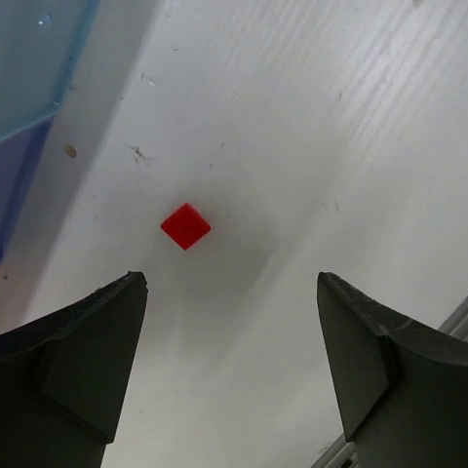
Question: To reach where the light blue bin @ (1, 67) sits, must the tiny red brick @ (185, 226) move closer to the camera or farther from the camera?
Answer: Closer

Question: The tiny red brick @ (185, 226) is fixed in place; which horizontal direction should the light blue bin @ (1, 67) be shifted to reach it?
Answer: Right

Question: Looking from the light blue bin @ (1, 67) in the image, is the tiny red brick @ (185, 226) up or down?
Answer: Down

